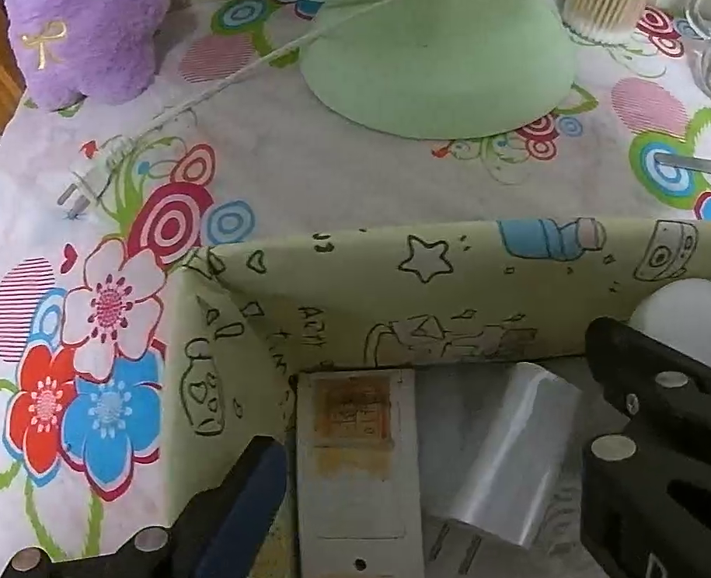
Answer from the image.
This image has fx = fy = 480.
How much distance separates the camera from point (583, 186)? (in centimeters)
Approx. 22.4 cm
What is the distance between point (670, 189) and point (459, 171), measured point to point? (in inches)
Approx. 4.8 in
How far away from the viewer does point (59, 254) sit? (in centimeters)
Approx. 24.6 cm
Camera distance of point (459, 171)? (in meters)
Approx. 0.233 m
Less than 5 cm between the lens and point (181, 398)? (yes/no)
No
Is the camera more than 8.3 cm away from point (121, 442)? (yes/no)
Yes
